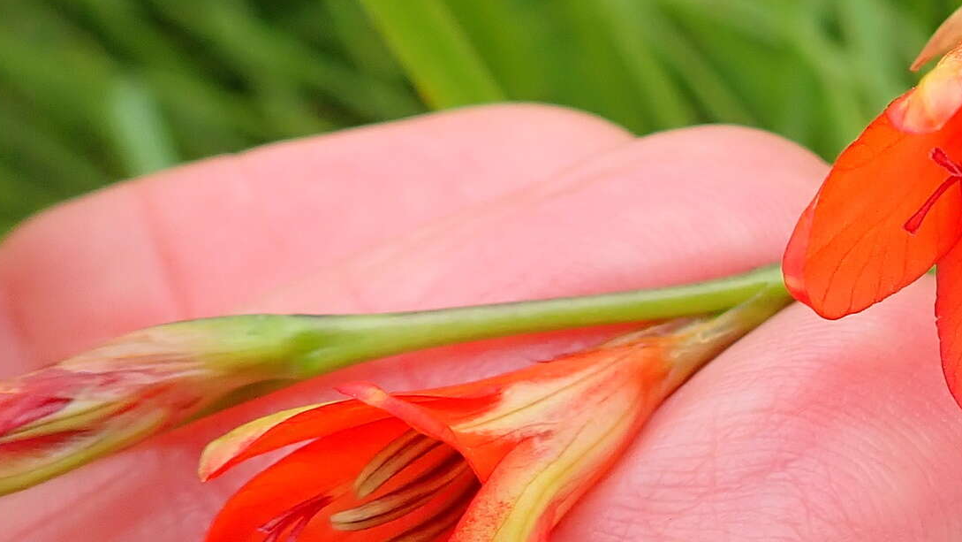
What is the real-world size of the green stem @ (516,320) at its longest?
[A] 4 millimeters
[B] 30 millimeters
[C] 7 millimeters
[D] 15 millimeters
B
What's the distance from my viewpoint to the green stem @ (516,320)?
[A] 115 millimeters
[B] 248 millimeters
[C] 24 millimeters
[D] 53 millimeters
A
